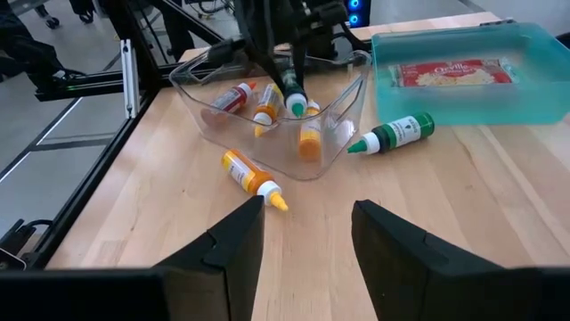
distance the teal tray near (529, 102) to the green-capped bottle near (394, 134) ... 18 cm
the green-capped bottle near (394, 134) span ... 12 cm
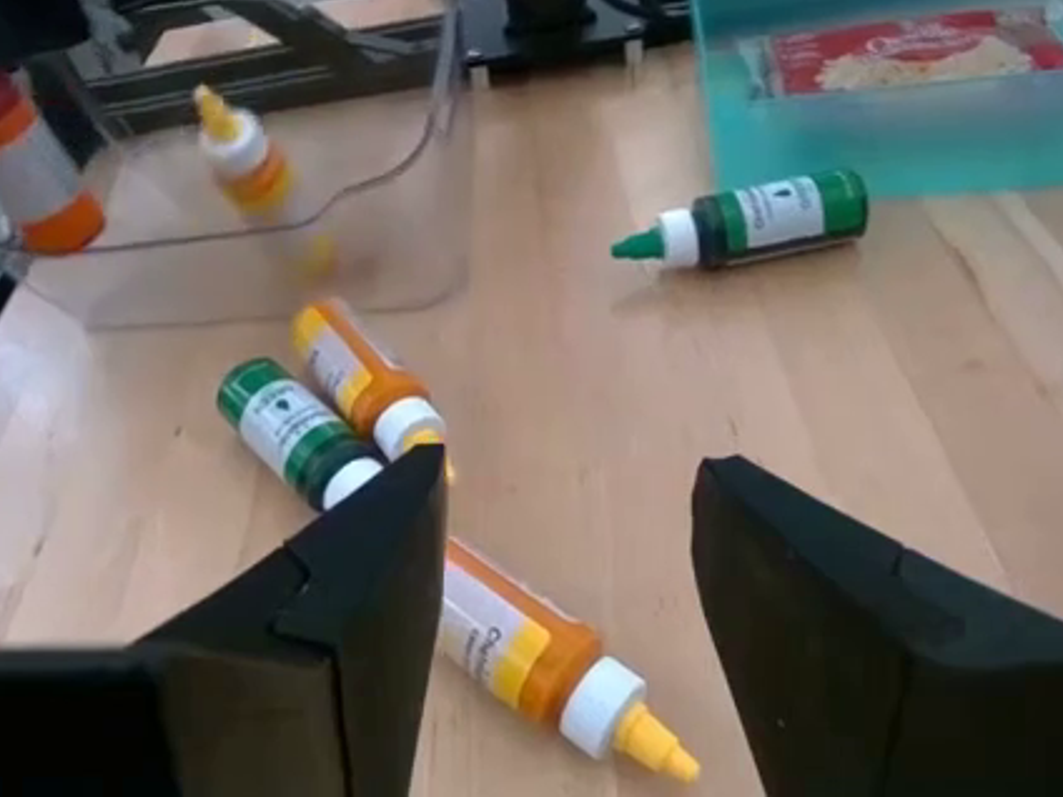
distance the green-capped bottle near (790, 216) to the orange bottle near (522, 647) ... 24 cm
